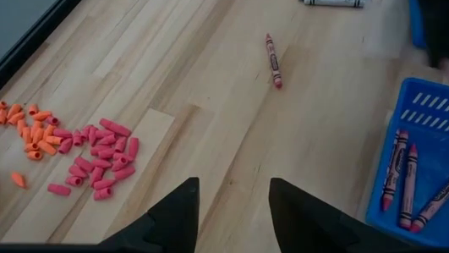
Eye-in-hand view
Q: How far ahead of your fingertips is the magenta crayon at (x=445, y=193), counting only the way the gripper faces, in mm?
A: Around 133mm forward.
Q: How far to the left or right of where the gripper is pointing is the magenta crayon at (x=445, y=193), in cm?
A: My estimate is 21.4cm to the right.
